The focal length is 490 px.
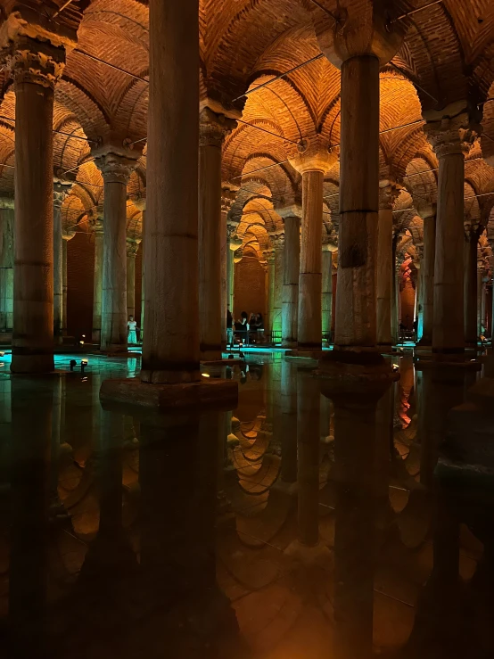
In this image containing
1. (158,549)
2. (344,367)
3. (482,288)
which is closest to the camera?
(158,549)

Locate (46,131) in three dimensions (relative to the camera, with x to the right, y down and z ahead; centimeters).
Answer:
(-351, -347, 858)

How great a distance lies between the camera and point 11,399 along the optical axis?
5.91 meters

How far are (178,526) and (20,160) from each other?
806cm

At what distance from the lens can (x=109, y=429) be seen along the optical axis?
14.1 ft

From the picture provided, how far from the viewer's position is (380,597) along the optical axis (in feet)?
5.56

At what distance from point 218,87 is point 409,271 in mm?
33874

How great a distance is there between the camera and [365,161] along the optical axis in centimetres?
827

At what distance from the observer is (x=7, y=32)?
827 cm

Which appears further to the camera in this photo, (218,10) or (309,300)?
(309,300)

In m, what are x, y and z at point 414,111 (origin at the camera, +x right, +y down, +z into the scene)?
(5.29, -6.91, 15.48)

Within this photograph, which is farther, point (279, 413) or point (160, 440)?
point (279, 413)

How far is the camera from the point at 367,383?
25.8 feet

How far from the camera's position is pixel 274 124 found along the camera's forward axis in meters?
15.3

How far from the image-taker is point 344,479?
3.01 m

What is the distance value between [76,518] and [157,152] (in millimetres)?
4269

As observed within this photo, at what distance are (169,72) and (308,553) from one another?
17.3 feet

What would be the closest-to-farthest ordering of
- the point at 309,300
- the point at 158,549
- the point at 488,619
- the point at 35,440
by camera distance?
the point at 488,619 → the point at 158,549 → the point at 35,440 → the point at 309,300

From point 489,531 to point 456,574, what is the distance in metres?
0.50

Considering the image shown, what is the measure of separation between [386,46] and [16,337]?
8165mm

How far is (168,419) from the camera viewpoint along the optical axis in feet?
15.6

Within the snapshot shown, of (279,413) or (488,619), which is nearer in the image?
(488,619)

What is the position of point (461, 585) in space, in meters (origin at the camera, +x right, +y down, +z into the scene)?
(0.77, 0.92, 1.76)
